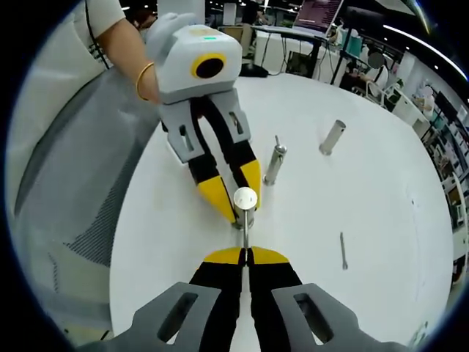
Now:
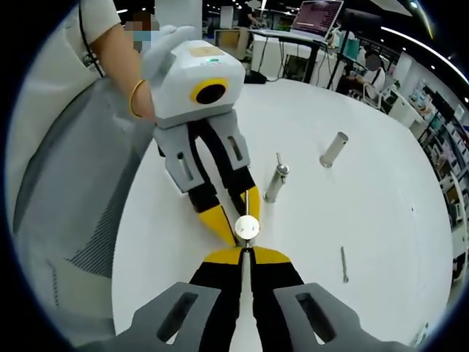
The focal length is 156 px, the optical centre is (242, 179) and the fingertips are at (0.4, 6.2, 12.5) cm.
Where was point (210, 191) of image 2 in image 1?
[210, 162]
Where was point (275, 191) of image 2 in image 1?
[274, 172]
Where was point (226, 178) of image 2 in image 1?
[227, 152]
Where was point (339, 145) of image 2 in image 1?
[337, 133]
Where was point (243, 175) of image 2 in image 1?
[244, 149]
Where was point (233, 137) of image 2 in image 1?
[234, 113]
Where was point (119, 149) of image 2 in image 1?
[123, 137]
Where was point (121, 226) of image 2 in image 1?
[121, 214]
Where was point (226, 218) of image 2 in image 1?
[224, 193]
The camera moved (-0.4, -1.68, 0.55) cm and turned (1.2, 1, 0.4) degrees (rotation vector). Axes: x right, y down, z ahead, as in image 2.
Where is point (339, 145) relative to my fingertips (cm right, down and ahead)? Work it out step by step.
Same point in image 1: (337, 133)
Lens distortion: too large to triangulate
Depth ≈ 19.6 cm
Right of the camera ≈ 14.5 cm
Down from the camera ≈ -5.0 cm
From the fingertips = (right, down, depth) - fingertips = (14.5, -5.0, 19.6) - (0.4, 6.2, 12.5) = (14.1, -11.2, 7.1) cm
Between the fingers? no
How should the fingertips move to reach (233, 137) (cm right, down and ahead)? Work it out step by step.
Same point in image 1: (234, 113)
Lens distortion: too large to triangulate
Depth ≈ 14.9 cm
Right of the camera = (x - centre x) * depth / focal length = (233 - 242) * 14.9 / 156 = -0.9 cm
Down from the camera = (y - centre y) * depth / focal length = (137 - 179) * 14.9 / 156 = -4.0 cm
From the fingertips = (right, down, depth) - fingertips = (-0.9, -4.0, 14.9) - (0.4, 6.2, 12.5) = (-1.3, -10.2, 2.4) cm
Between the fingers? no
